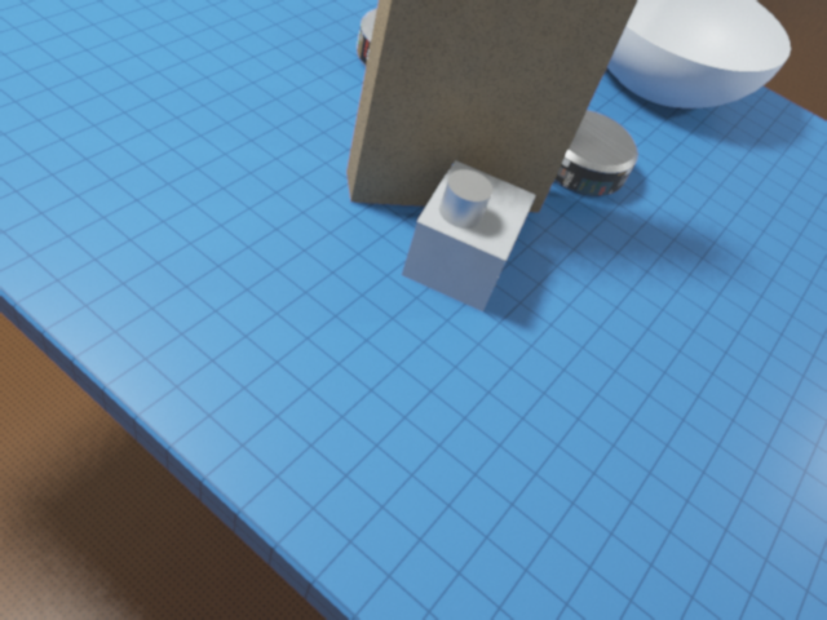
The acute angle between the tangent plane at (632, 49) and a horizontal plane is 81 deg.
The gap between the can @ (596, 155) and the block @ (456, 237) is 96 millimetres.
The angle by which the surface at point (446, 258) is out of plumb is 0 deg.
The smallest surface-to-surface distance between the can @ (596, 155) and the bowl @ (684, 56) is 77 millimetres.
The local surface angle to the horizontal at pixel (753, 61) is 61 deg.
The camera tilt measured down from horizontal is 49 deg.
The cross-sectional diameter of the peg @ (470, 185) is 31 millimetres.
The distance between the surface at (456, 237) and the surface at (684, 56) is 501 millimetres.
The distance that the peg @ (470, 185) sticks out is 26 millimetres.
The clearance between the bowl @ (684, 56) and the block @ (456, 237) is 252 millimetres.
